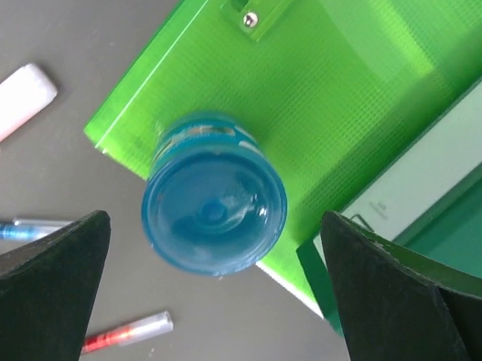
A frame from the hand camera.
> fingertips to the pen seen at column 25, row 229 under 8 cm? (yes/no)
no
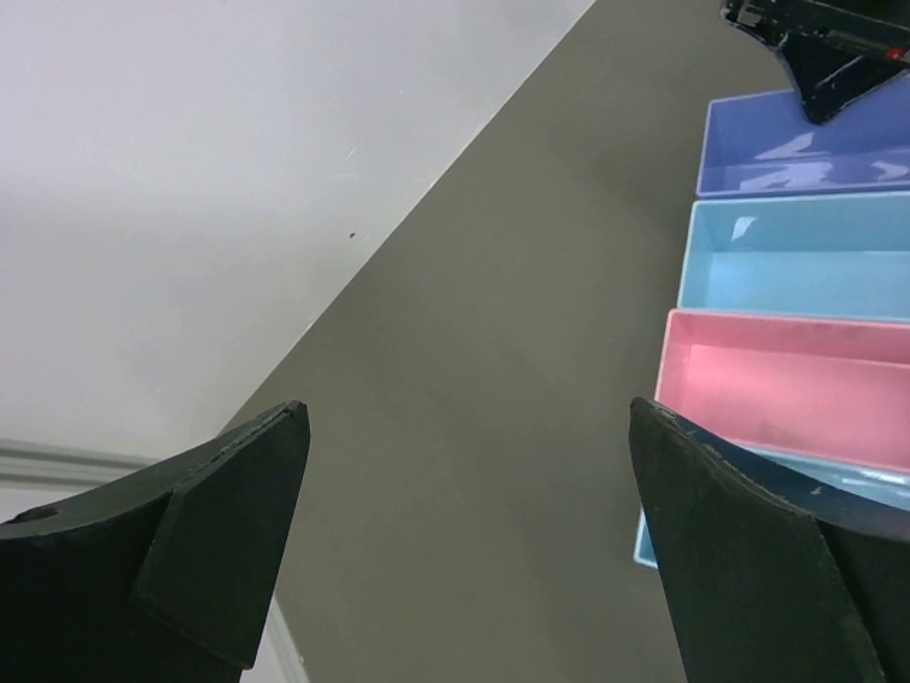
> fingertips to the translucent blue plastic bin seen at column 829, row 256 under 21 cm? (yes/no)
no
